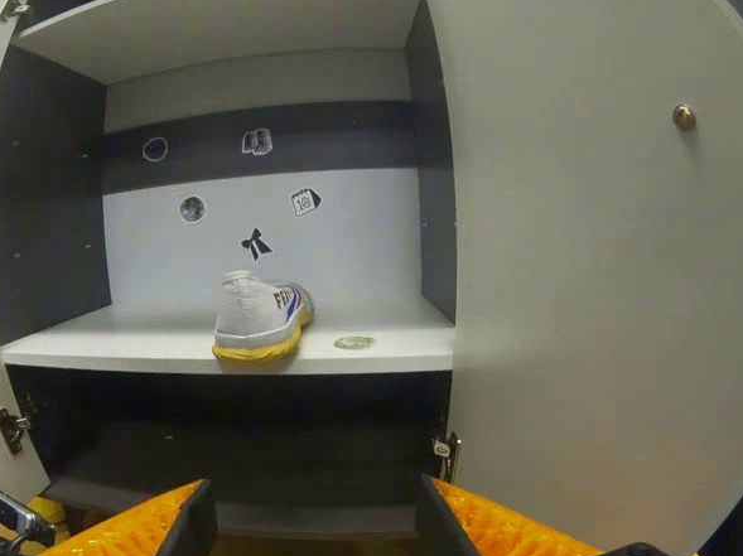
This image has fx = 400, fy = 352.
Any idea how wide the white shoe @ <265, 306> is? 6.4 centimeters
